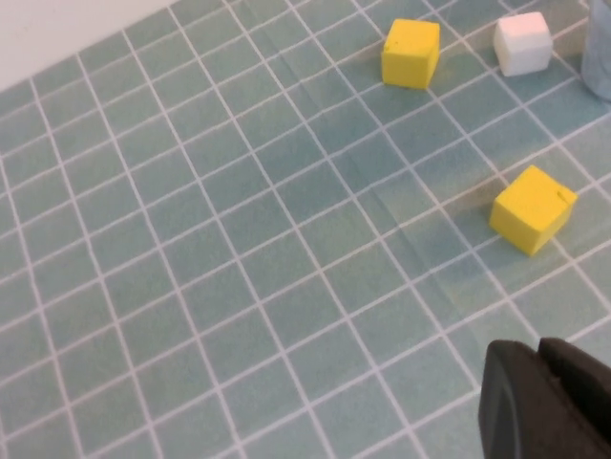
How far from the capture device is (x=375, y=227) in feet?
1.37

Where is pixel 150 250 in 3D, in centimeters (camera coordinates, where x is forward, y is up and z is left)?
(44.4, -1.1, 12.0)

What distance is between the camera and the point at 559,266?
14.96 inches

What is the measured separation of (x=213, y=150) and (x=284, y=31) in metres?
0.14

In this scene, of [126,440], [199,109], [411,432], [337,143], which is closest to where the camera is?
[411,432]

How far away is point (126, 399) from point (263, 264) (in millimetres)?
129

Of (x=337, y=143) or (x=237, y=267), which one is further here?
(x=337, y=143)

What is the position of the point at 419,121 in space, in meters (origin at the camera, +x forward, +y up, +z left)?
(0.451, 0.088, -0.087)

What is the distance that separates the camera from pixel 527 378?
0.313 feet

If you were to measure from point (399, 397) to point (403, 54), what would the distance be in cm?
24.8

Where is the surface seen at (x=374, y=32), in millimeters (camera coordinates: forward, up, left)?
(505, 176, -59)

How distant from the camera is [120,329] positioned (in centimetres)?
41.7

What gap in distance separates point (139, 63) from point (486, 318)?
38.4cm

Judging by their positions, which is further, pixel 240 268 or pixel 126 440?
pixel 240 268

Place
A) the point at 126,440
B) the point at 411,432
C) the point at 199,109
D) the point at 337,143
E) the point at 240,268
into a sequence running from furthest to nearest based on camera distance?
the point at 199,109, the point at 337,143, the point at 240,268, the point at 126,440, the point at 411,432

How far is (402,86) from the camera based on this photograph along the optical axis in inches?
18.48

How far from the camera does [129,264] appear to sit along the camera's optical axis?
44.2 centimetres

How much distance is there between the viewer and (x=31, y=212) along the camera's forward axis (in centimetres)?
48.2

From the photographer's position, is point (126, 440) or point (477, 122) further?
point (477, 122)

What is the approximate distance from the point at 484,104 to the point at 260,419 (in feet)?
0.93

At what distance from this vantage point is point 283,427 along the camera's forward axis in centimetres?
36.6

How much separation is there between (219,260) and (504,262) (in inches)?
7.89

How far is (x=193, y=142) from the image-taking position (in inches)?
19.16
